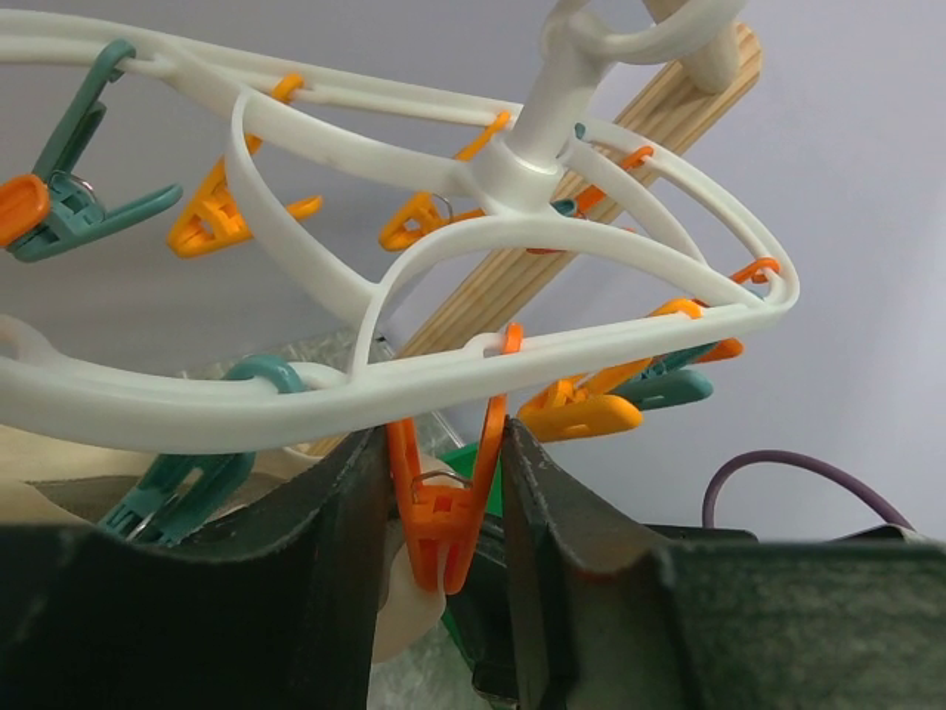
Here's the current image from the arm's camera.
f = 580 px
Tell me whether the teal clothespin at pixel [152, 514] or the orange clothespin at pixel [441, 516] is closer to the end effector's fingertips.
orange clothespin

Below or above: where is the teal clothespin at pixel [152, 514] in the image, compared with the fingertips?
below

